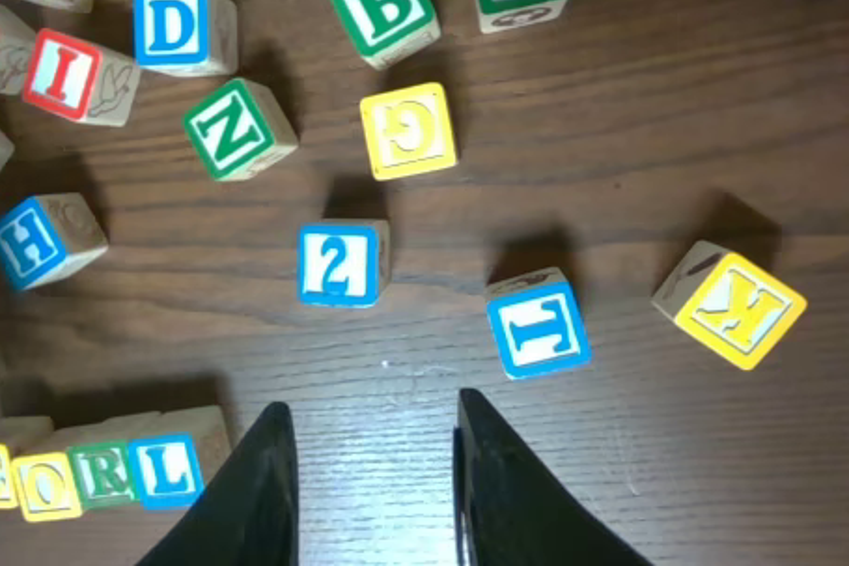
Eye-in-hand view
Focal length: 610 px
Which direction, left or right in the image, do you nudge the yellow cube at (47, 488) to move it nearer the yellow block at (407, 118)?
(a) left
(b) right
b

Which side of the yellow block at (407, 118), left or right, should a spoon go if it must sit between the yellow block at (407, 118) and the yellow cube at (47, 488) in the picture?
(a) right
(b) left
b

